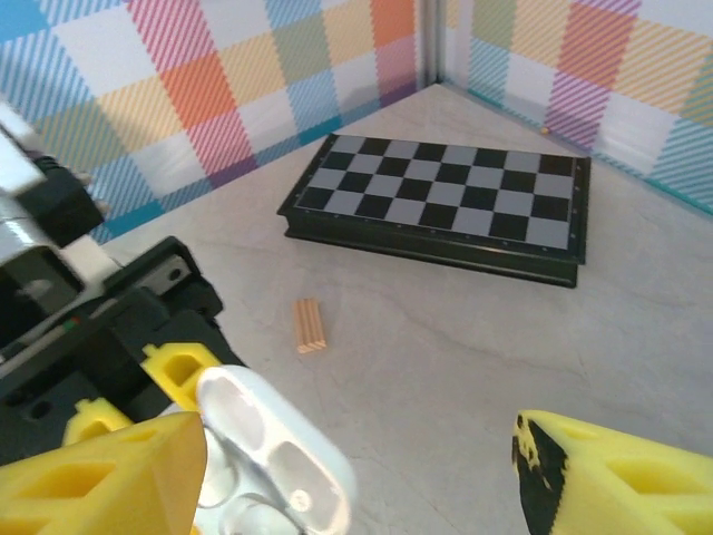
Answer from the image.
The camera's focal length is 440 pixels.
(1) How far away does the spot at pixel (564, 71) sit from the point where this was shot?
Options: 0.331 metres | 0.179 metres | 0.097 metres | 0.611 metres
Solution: 0.611 metres
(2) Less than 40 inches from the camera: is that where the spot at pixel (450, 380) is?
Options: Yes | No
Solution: Yes
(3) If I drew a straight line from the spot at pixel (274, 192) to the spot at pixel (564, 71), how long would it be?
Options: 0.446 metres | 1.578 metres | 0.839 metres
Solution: 0.446 metres
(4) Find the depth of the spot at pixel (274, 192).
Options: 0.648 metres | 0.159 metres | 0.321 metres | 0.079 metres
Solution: 0.648 metres
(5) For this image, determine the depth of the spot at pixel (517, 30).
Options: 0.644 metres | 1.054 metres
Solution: 0.644 metres
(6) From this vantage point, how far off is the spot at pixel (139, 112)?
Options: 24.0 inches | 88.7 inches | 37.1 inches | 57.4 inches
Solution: 24.0 inches
